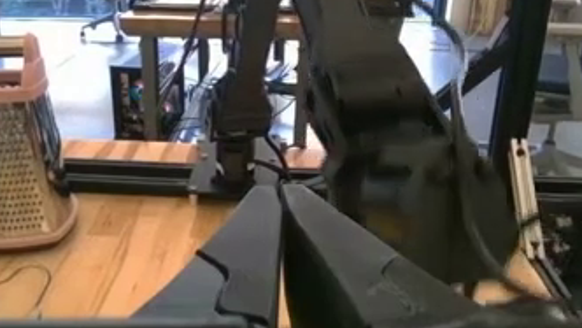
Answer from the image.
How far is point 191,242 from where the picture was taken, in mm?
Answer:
711
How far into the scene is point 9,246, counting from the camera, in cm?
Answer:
65.5
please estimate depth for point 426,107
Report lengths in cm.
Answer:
38.1
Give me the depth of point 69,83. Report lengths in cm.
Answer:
348.3
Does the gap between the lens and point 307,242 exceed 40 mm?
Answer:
Yes
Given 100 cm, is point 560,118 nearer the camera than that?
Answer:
No
